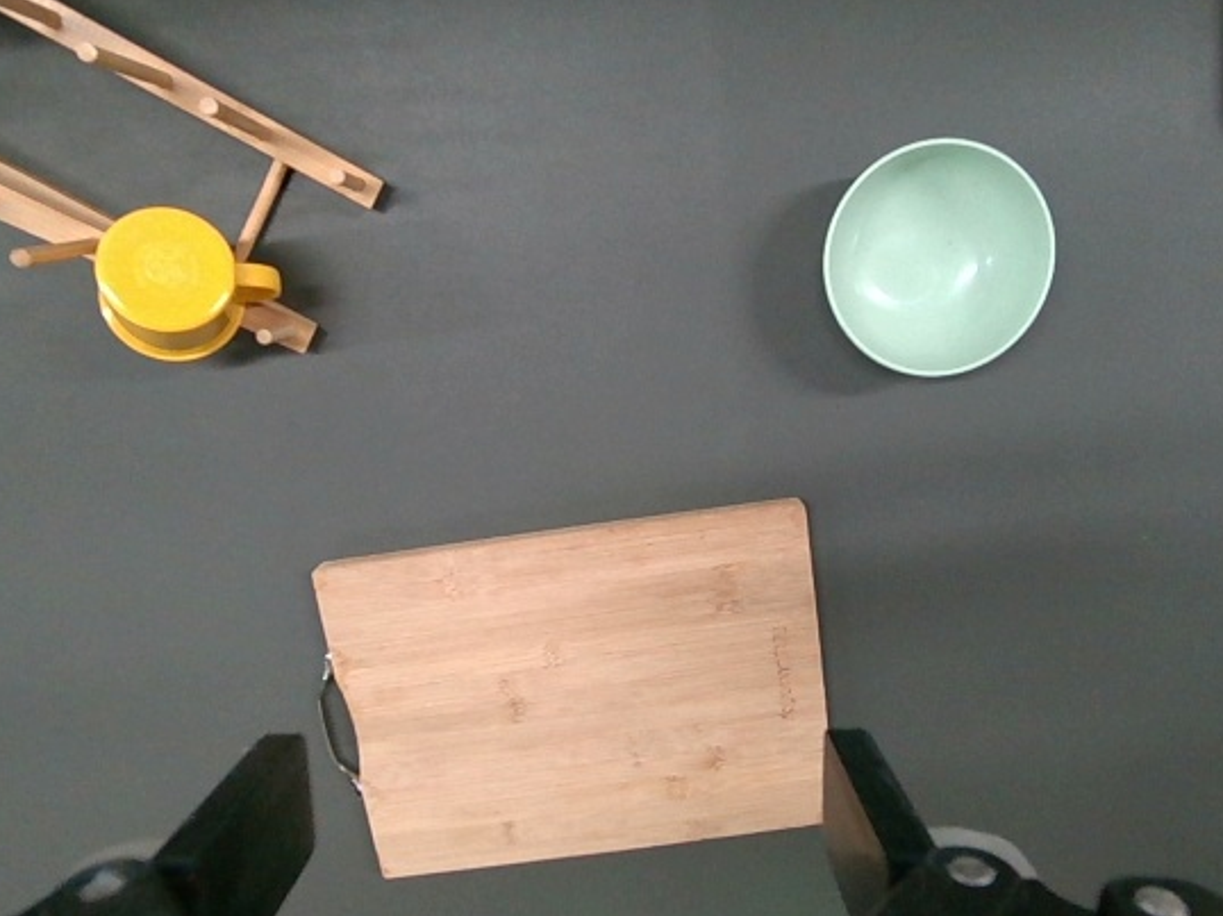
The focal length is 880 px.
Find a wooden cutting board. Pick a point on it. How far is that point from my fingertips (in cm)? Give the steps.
Where the fingertips would meet: at (569, 788), depth ≈ 16.4 cm
Wooden cutting board: at (589, 689), depth ≈ 60.7 cm
Forward = object depth − fingertip depth = 60.7 − 16.4 = 44.3 cm
Right of the fingertips ≈ -1.4 cm
Down from the fingertips ≈ 10.0 cm
Total distance = √(forward² + right² + down²) = √(44.3² + (-1.4)² + 10.0²) = 45.4 cm
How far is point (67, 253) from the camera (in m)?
0.469
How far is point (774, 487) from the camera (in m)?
0.592
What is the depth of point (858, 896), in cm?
12.8
